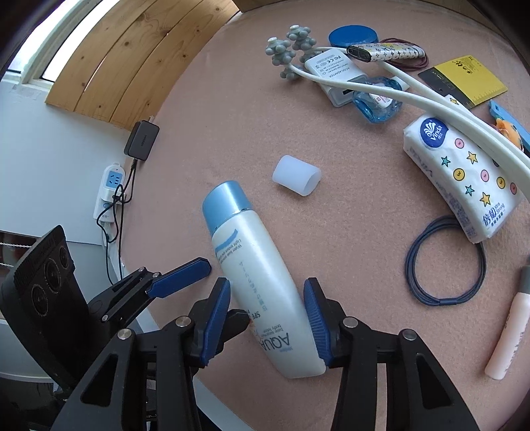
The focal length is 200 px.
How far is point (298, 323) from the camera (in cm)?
10.7
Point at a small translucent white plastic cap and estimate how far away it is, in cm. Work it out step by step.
Position in the image: (296, 176)
Edges: (276, 165), (317, 185)
Apparent size = √((317 − 276)² + (185 − 165)²) = 46 px
Actual size ≈ 3.1 cm
Depth = focal length × actual size ÷ apparent size = 200 × 3.1 ÷ 46 = 13.5 cm
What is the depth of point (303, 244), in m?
0.133
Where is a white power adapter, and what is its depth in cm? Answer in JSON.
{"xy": [335, 68], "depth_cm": 10.9}
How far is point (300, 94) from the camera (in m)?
0.149
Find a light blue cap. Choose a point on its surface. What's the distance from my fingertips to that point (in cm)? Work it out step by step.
Where the fingertips would meet: at (267, 286), depth ≈ 12.9 cm
Light blue cap: at (227, 206), depth ≈ 13.0 cm
Forward = object depth − fingertip depth = 13.0 − 12.9 = 0.1 cm
Right of the fingertips ≈ -2.6 cm
Down from the fingertips ≈ -5.2 cm
Distance = √(forward² + right² + down²) = √(0.1² + (-2.6)² + (-5.2)²) = 5.8 cm
